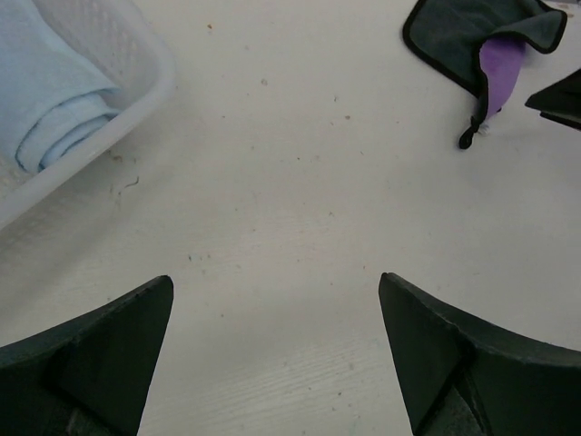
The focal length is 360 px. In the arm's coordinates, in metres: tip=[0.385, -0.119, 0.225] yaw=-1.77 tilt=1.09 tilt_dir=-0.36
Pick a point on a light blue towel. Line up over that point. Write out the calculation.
Light blue towel: pixel (50, 104)
Where the gripper would land: (222, 293)
Offset right in the picture ≈ -0.140 m
Offset up in the picture ≈ 0.131 m
Picture right, in the arm's axes = (cos(yaw), sin(yaw)) = (cos(-1.77), sin(-1.77)) = (-0.198, -0.980)
Picture up, in the arm's axes = (-sin(yaw), cos(yaw)) = (0.980, -0.198)
Move = offset right × picture right + offset up × picture up = -0.140 × (-0.198, -0.980) + 0.131 × (0.980, -0.198) = (0.156, 0.111) m
New position = tip + move = (0.385, -0.119) + (0.156, 0.111) = (0.541, -0.008) m
Distance to move = √(0.156² + 0.111²) = 0.191 m
Already lined up (within 0.02 m)? 0.191 ≥ 0.02, so no
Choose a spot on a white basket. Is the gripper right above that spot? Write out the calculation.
White basket: pixel (156, 84)
Where the gripper would land: (222, 293)
Offset right in the picture ≈ -0.067 m
Offset up in the picture ≈ 0.149 m
Picture right, in the arm's axes = (cos(yaw), sin(yaw)) = (cos(-1.77), sin(-1.77)) = (-0.198, -0.980)
Picture up, in the arm's axes = (-sin(yaw), cos(yaw)) = (0.980, -0.198)
Move = offset right × picture right + offset up × picture up = -0.067 × (-0.198, -0.980) + 0.149 × (0.980, -0.198) = (0.159, 0.036) m
New position = tip + move = (0.385, -0.119) + (0.159, 0.036) = (0.544, -0.083) m
Distance to move = √(0.159² + 0.036²) = 0.163 m
Lined up (within 0.02 m)? 0.163 ≥ 0.02, so no
